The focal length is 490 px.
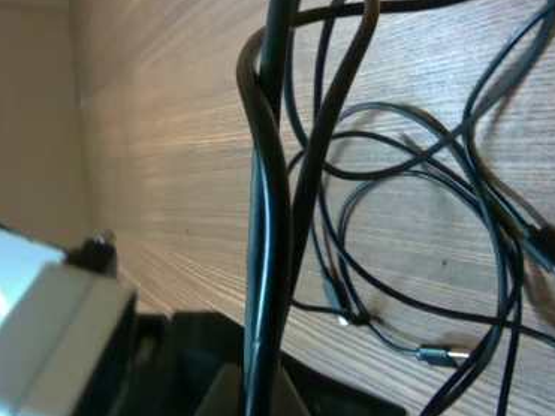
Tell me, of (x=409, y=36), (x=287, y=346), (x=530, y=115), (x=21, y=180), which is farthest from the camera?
(x=21, y=180)

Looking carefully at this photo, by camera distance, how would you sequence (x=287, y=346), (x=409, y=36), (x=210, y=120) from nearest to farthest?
(x=409, y=36) → (x=287, y=346) → (x=210, y=120)

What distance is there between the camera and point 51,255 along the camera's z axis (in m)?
0.117

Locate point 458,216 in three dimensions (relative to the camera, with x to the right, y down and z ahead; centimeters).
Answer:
(9.1, 0.4, 24.9)

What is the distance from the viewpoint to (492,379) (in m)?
0.243

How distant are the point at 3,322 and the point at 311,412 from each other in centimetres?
10.6

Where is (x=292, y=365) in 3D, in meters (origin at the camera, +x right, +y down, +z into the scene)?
(0.005, 0.054, 0.166)

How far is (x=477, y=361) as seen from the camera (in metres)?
0.248

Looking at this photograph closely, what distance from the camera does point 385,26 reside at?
276 millimetres

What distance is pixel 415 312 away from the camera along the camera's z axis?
10.97 inches

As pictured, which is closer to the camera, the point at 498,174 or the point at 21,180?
the point at 498,174

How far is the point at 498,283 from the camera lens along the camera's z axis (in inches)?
9.21

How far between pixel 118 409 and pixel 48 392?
0.182 feet

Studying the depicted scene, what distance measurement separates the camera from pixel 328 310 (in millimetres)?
342

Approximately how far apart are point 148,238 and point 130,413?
514 mm

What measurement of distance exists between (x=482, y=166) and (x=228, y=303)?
0.296m

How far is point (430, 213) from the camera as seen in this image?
0.264 m

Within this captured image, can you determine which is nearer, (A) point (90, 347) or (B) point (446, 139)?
(A) point (90, 347)

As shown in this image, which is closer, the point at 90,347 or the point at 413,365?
the point at 90,347

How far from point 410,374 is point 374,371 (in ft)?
0.099

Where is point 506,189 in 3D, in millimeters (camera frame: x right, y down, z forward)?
(105, -9, 227)

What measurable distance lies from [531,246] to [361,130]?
12.1cm

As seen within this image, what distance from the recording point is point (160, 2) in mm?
526
